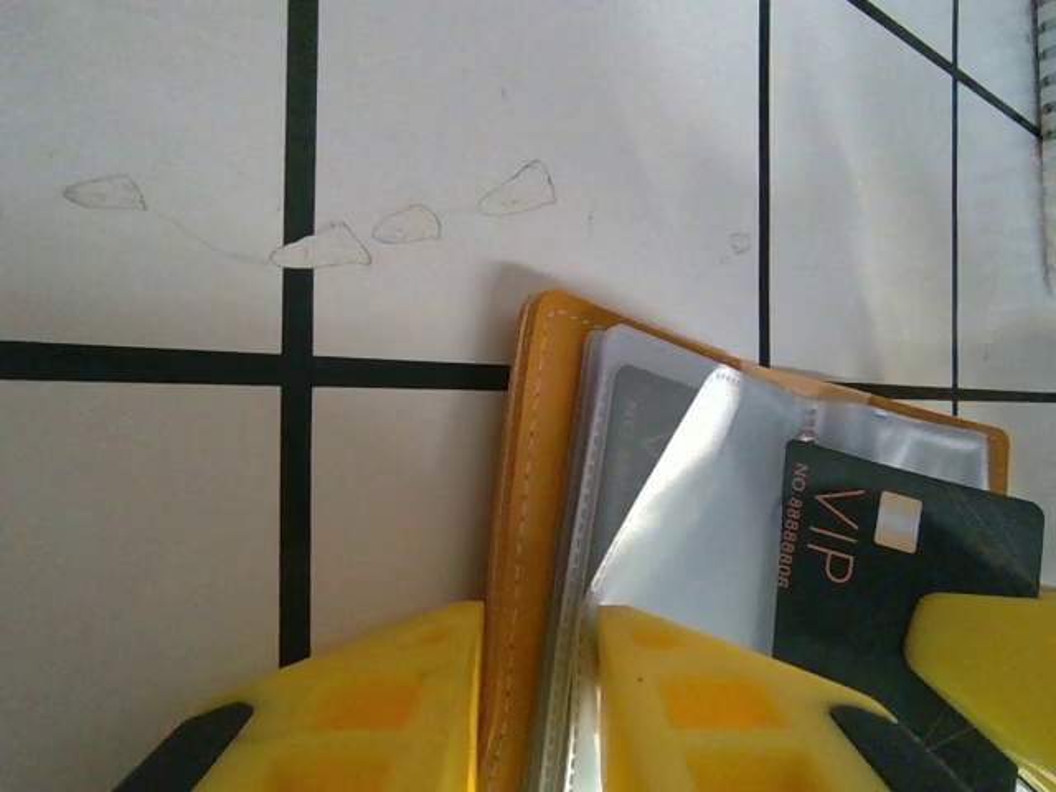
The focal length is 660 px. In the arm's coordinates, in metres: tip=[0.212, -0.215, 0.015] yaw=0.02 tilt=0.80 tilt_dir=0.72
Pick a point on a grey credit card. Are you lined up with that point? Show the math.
Grey credit card: at (650, 403)
Spot straight below the gripper: (534, 637)
Offset right in the picture ~ 0.018 m
Offset up in the picture ~ 0.034 m
Picture right, in the arm's axes = (cos(yaw), sin(yaw)) = (cos(0.02), sin(0.02)) = (1.000, 0.020)
Picture up, in the arm's axes = (-sin(yaw), cos(yaw)) = (-0.020, 1.000)
Move = offset right * picture right + offset up * picture up = 0.018 * (1.000, 0.020) + 0.034 * (-0.020, 1.000) = (0.017, 0.034) m
Target = tip + move = (0.212, -0.215) + (0.017, 0.034) = (0.229, -0.181) m
Distance to move = sqrt(0.017**2 + 0.034**2) = 0.038 m
Lined up (within 0.02 m)? 0.038 >= 0.02, so no
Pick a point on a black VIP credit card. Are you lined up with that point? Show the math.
Black VIP credit card: at (878, 537)
Spot straight below the gripper: (534, 637)
Offset right in the picture ~ 0.072 m
Offset up in the picture ~ 0.009 m
Picture right, in the arm's axes = (cos(yaw), sin(yaw)) = (cos(0.02), sin(0.02)) = (1.000, 0.020)
Picture up, in the arm's axes = (-sin(yaw), cos(yaw)) = (-0.020, 1.000)
Move = offset right * picture right + offset up * picture up = 0.072 * (1.000, 0.020) + 0.009 * (-0.020, 1.000) = (0.072, 0.010) m
Target = tip + move = (0.212, -0.215) + (0.072, 0.010) = (0.284, -0.205) m
Distance to move = sqrt(0.072**2 + 0.010**2) = 0.073 m
Lined up (within 0.02 m)? 0.073 >= 0.02, so no
